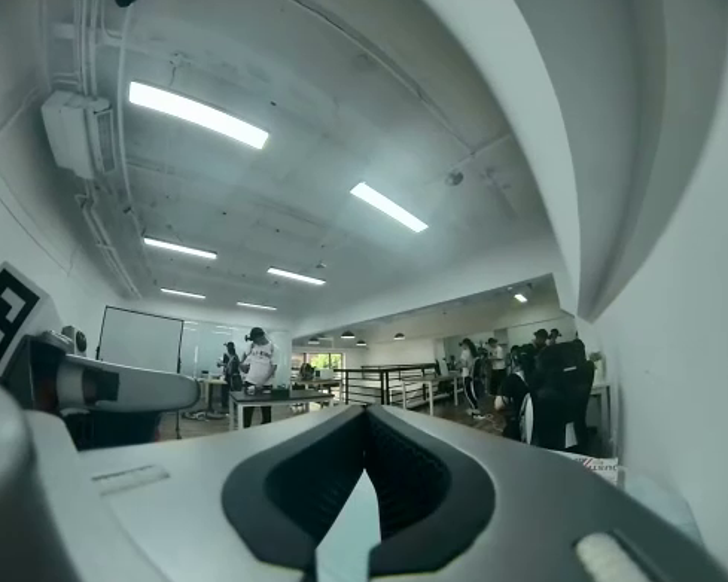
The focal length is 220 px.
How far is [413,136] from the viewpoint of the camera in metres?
2.00

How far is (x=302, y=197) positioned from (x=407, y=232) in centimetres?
177.9

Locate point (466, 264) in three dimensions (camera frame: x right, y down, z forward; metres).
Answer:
(1.662, -0.443, 3.453)

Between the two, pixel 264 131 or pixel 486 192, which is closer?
pixel 264 131

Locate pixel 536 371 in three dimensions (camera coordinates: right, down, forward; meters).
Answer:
(1.136, 0.524, 1.213)

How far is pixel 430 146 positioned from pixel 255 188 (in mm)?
2305

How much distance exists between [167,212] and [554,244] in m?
5.91

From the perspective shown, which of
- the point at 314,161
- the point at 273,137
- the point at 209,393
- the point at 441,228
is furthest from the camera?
the point at 209,393

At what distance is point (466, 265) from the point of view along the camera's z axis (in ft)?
11.31

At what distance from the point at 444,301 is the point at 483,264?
2.876ft

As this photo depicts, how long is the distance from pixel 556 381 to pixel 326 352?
500.6 centimetres

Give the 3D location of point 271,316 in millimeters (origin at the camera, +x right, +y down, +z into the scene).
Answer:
(-2650, 716, 6204)

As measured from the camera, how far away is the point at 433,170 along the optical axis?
7.842ft

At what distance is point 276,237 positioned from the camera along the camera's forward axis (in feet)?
13.40

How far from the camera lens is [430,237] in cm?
377.4

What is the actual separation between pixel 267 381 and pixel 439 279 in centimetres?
317.8

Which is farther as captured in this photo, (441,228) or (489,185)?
(441,228)

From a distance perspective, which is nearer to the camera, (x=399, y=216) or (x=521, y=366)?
(x=521, y=366)

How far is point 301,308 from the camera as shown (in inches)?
251.69

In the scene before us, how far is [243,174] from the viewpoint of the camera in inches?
100.57

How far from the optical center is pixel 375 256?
4.66 m

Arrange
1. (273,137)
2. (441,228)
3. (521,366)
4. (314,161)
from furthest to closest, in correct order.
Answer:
(441,228), (314,161), (273,137), (521,366)

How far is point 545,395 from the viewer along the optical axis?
1113 mm
